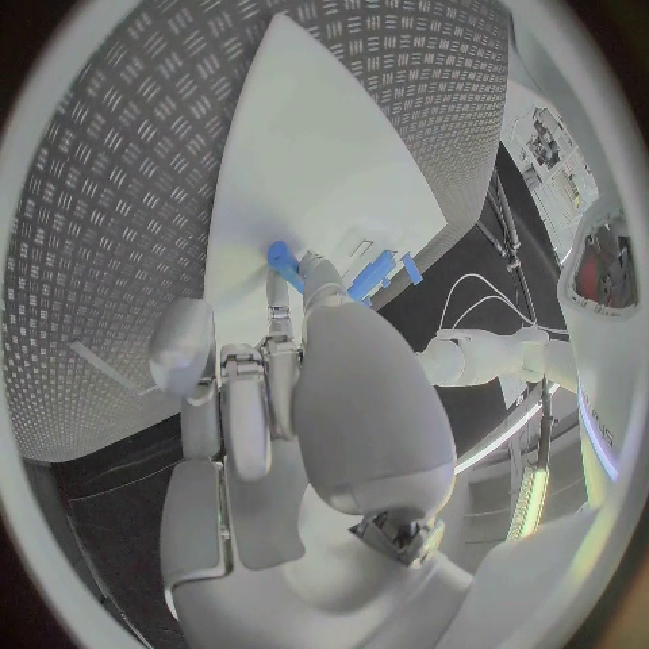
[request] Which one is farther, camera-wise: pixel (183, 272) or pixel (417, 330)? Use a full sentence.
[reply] Of the two, pixel (183, 272) and pixel (417, 330), the farther is pixel (417, 330).
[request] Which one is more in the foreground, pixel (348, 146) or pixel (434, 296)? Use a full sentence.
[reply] Comparing pixel (348, 146) with pixel (434, 296), the nearer to the camera is pixel (348, 146).
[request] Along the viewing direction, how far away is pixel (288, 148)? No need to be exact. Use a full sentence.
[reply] From the lens, pixel (288, 148) is about 7 centimetres away.
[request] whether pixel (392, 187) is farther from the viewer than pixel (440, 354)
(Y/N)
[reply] N
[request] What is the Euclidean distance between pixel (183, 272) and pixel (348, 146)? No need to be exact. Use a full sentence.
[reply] A straight line from pixel (183, 272) to pixel (348, 146) would be 11 centimetres long.
